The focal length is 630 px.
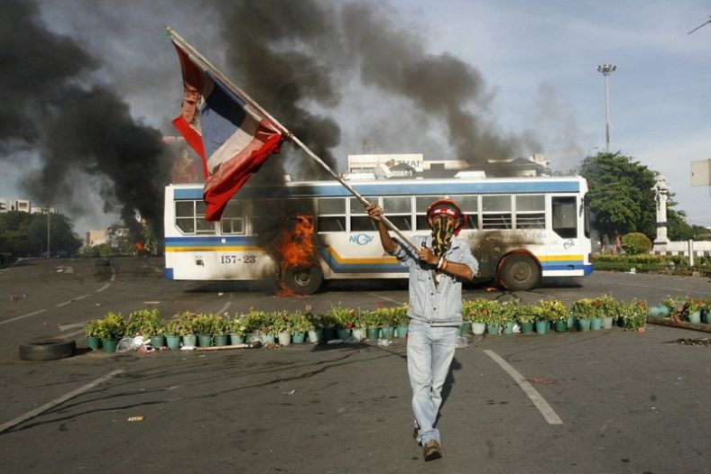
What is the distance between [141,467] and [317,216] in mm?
13771

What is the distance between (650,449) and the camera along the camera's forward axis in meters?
4.52

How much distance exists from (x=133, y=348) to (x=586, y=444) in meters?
7.00

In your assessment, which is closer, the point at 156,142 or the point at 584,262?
the point at 584,262

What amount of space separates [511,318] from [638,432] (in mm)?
5094

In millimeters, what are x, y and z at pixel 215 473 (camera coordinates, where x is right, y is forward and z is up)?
(-952, 4294, -1608)

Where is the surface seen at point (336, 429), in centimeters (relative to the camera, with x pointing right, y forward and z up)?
(-16, 526, -160)

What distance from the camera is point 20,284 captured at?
25.0 metres

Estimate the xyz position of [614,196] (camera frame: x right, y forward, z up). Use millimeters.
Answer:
(21469, 52341, 3324)

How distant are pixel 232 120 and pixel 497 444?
4002 millimetres

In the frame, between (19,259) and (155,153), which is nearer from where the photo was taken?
(155,153)

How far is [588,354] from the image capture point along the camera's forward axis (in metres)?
8.08

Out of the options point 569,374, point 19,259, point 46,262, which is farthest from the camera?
point 19,259

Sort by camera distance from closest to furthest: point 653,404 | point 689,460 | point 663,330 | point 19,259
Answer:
point 689,460 < point 653,404 < point 663,330 < point 19,259

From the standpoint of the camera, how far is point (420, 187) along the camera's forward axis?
18140 mm

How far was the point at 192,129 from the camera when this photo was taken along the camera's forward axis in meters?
6.75

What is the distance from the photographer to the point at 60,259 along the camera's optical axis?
55314 millimetres

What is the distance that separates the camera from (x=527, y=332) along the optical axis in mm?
10025

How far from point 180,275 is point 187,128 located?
12.3 m

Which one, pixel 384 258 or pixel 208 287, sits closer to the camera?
pixel 384 258

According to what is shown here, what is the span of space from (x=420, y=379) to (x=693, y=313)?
7.22 m

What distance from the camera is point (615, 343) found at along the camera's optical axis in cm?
879

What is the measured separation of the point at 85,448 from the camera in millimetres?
4919
